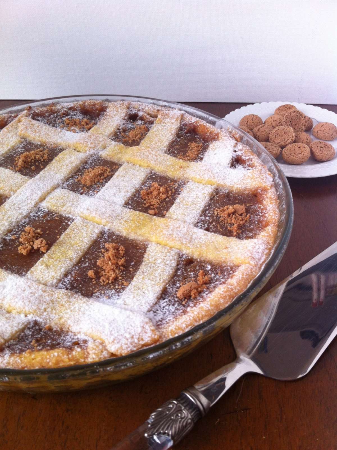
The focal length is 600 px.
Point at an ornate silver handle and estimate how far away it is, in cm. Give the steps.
Location: (183, 412)
Edge pixels: (111, 449), (245, 364)
Apparent span = √((245 - 111)² + (449 - 364)²) = 159 px
Physical span ≈ 9.8 cm
Depth = focal length · physical span / apparent span = 600 · 9.8 / 159 = 37.0 cm
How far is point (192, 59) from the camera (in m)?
0.715
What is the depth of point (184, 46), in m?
0.699
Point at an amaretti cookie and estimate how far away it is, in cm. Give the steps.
Location: (296, 153)
Edge pixels: (282, 155), (309, 151)
Apparent span = √((309 - 282)² + (155 - 151)²) = 27 px
Physical span ≈ 2.7 cm
Depth = focal length · physical span / apparent span = 600 · 2.7 / 27 = 60.0 cm
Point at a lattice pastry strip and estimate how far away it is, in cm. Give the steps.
Location: (157, 228)
Edge pixels: (46, 200), (260, 257)
Apparent span = √((260 - 46)² + (257 - 200)²) = 221 px
Physical span ≈ 16.4 cm
Depth = focal length · physical span / apparent span = 600 · 16.4 / 221 = 44.5 cm
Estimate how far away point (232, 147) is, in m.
0.524
